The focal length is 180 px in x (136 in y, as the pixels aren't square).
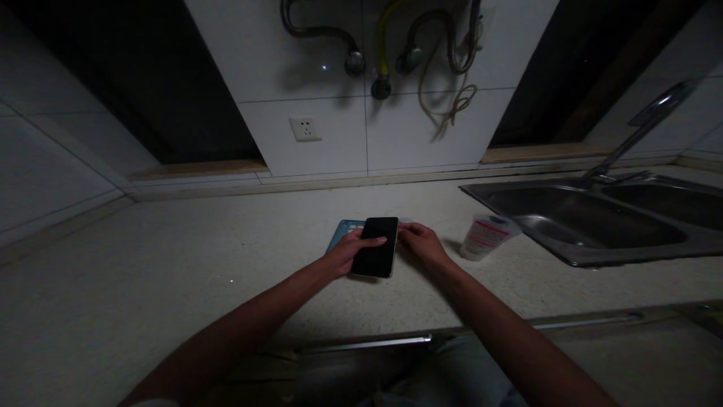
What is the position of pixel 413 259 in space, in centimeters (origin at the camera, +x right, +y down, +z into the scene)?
(10.9, 14.7, 35.0)

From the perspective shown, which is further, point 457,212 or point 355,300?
point 457,212

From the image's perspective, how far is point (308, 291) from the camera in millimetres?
299

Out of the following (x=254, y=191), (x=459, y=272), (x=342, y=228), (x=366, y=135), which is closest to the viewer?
(x=459, y=272)

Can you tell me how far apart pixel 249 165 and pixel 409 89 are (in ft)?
2.118

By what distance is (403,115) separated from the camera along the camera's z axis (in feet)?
1.803

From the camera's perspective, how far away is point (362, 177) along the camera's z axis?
2.292ft

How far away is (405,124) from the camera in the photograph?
1.868 feet

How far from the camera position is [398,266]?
0.359 metres

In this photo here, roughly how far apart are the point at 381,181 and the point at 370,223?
1.232ft

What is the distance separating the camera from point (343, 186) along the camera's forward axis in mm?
708

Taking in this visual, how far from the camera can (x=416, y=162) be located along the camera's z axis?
67.1 cm

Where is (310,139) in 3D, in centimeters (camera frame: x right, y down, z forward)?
(-15.7, -28.1, 57.6)

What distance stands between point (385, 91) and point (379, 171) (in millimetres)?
321

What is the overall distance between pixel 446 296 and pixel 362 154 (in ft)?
1.884

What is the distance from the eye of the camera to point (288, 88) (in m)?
0.476

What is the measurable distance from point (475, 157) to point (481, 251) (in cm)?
53.8

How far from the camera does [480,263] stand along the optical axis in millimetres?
363

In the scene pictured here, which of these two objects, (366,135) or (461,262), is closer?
(461,262)

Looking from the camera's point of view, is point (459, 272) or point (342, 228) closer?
point (459, 272)

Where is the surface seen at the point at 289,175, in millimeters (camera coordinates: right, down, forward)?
(-261, -144, 668)

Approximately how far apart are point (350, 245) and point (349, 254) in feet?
0.065

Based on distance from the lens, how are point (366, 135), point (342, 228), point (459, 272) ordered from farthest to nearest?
1. point (366, 135)
2. point (342, 228)
3. point (459, 272)
